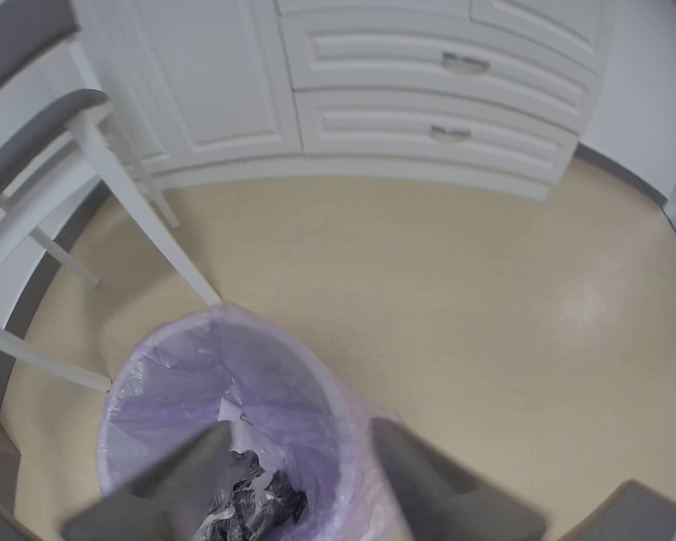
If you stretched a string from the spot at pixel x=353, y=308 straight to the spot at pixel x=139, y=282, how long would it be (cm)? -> 57.1
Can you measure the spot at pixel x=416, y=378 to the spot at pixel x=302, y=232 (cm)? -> 41.5
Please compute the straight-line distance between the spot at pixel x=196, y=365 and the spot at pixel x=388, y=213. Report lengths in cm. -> 56.1
